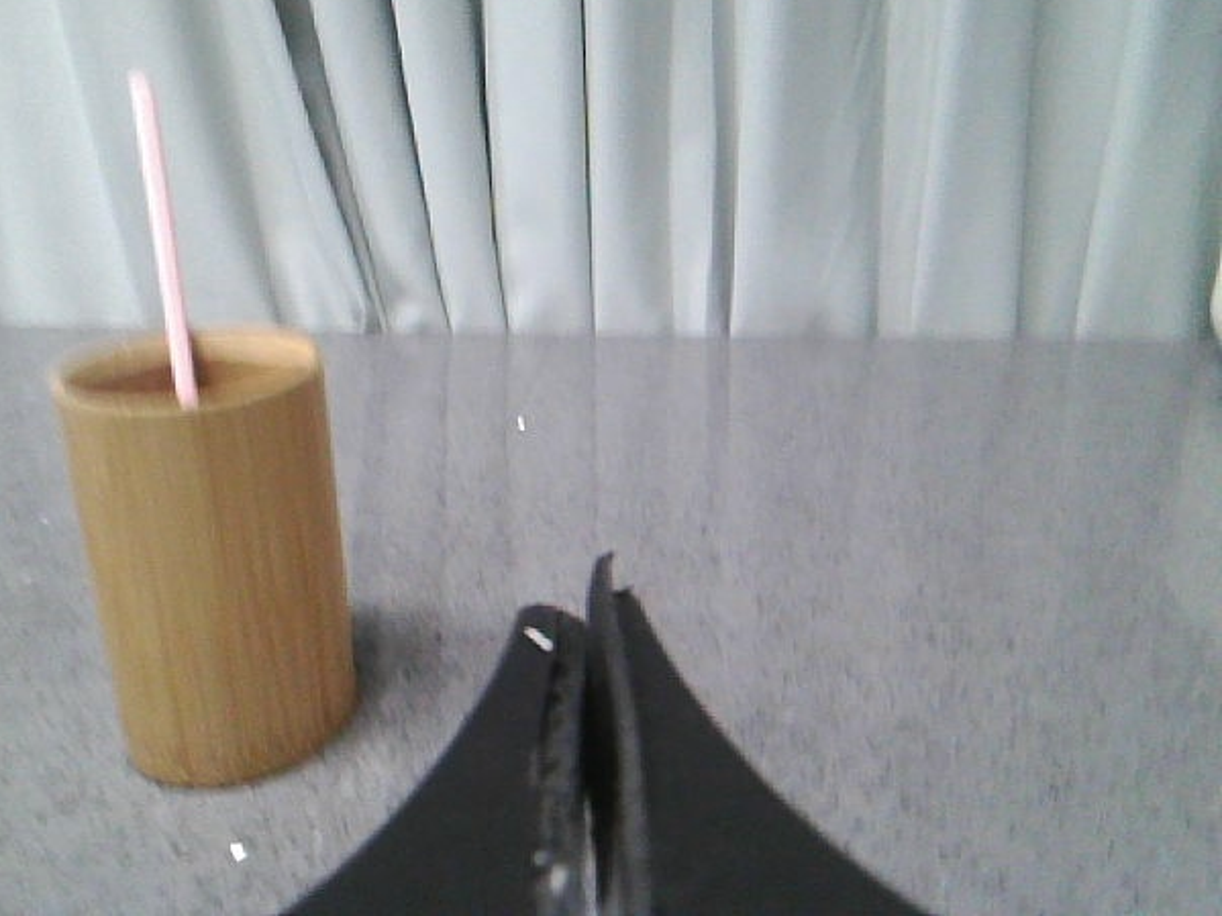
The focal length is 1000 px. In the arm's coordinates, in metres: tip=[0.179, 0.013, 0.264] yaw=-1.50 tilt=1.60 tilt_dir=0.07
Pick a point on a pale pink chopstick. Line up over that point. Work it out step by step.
Pale pink chopstick: pixel (164, 239)
Where the gripper would land: below the image
Offset right in the image ≈ -0.144 m
Offset up in the image ≈ 0.250 m
Image right, in the arm's axes = (cos(yaw), sin(yaw)) = (cos(-1.50), sin(-1.50)) = (0.071, -0.997)
Image up, in the arm's axes = (-sin(yaw), cos(yaw)) = (0.997, 0.071)
Move = offset right × image right + offset up × image up = -0.144 × (0.071, -0.997) + 0.250 × (0.997, 0.071) = (0.239, 0.161) m
Target = tip + move = (0.179, 0.013) + (0.239, 0.161) = (0.418, 0.174) m
Length of the move = √(0.239² + 0.161²) = 0.288 m
Lined up before moving (within 0.02 m)? 0.288 ≥ 0.02, so no
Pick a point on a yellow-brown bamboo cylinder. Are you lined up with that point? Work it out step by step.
Yellow-brown bamboo cylinder: pixel (207, 553)
Where the gripper would land: below the image
Offset right in the image ≈ -0.116 m
Offset up in the image ≈ 0.170 m
Image right, in the arm's axes = (cos(yaw), sin(yaw)) = (cos(-1.50), sin(-1.50)) = (0.071, -0.997)
Image up, in the arm's axes = (-sin(yaw), cos(yaw)) = (0.997, 0.071)
Move = offset right × image right + offset up × image up = -0.116 × (0.071, -0.997) + 0.170 × (0.997, 0.071) = (0.161, 0.128) m
Target = tip + move = (0.179, 0.013) + (0.161, 0.128) = (0.340, 0.141) m
Length of the move = √(0.161² + 0.128²) = 0.206 m
Lined up (within 0.02 m)? 0.206 ≥ 0.02, so no
